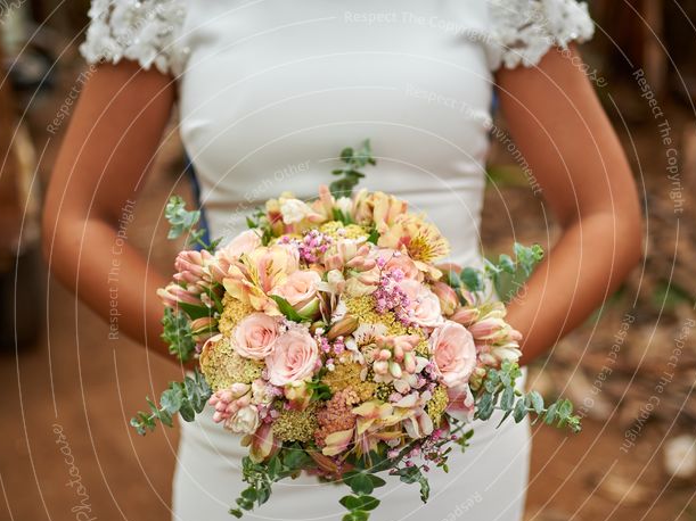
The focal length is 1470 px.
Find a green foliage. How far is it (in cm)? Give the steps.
Position in the image: (520, 400)
Opposite edges: (482, 387), (580, 422)
Apparent span = √((580 - 482)² + (422 - 387)²) = 104 px
Actual span ≈ 9.3 cm
Distance = focal length · actual span / apparent span = 1470 · 9.3 / 104 = 131.5 cm
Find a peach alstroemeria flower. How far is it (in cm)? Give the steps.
Position in the image: (261, 275)
Opposite edges: (234, 297), (294, 246)
Apparent span = √((294 - 234)² + (297 - 246)²) = 79 px
Actual span ≈ 6.8 cm
Distance = focal length · actual span / apparent span = 1470 · 6.8 / 79 = 126.5 cm
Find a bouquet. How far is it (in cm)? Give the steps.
Position in the image: (343, 342)
Opposite edges: (165, 312), (572, 407)
Apparent span = √((572 - 165)² + (407 - 312)²) = 418 px
Actual span ≈ 36.3 cm
Distance = focal length · actual span / apparent span = 1470 · 36.3 / 418 = 127.7 cm
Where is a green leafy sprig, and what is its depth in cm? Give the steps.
Position in the image: (174, 404)
Opposite edges: (134, 428), (209, 385)
Apparent span = √((209 - 134)² + (428 - 385)²) = 86 px
Actual span ≈ 7.6 cm
Distance = focal length · actual span / apparent span = 1470 · 7.6 / 86 = 129.9 cm
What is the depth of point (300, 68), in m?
1.52
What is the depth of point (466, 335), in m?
1.27
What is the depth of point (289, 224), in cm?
135.4
